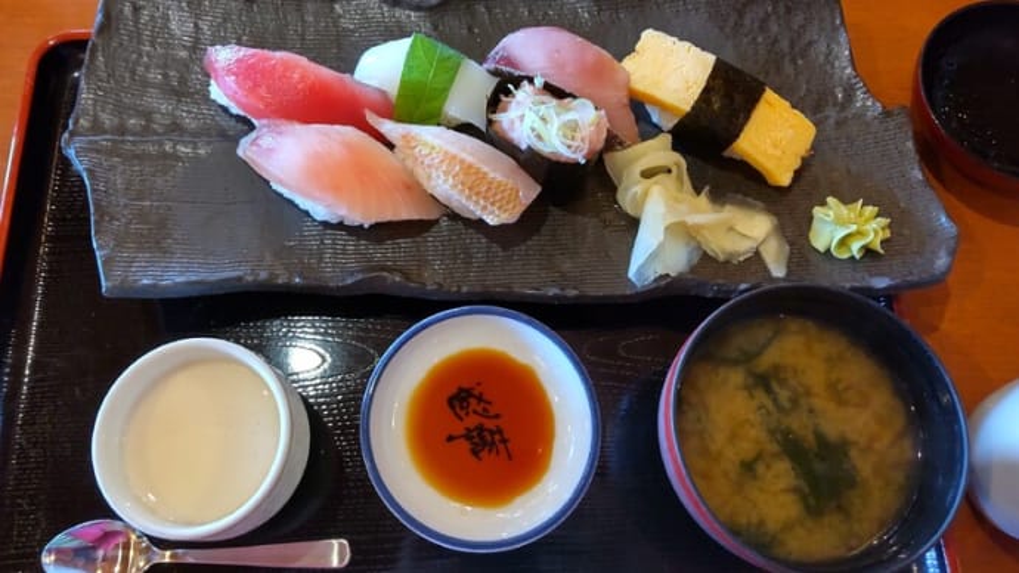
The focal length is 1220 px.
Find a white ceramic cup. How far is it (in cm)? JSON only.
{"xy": [138, 390], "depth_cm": 45.4}
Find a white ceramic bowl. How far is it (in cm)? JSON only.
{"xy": [396, 448], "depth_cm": 46.7}
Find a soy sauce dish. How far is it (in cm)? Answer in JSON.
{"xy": [479, 430], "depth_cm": 47.3}
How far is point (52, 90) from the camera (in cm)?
55.1
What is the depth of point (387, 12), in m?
0.559
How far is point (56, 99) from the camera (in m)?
0.549
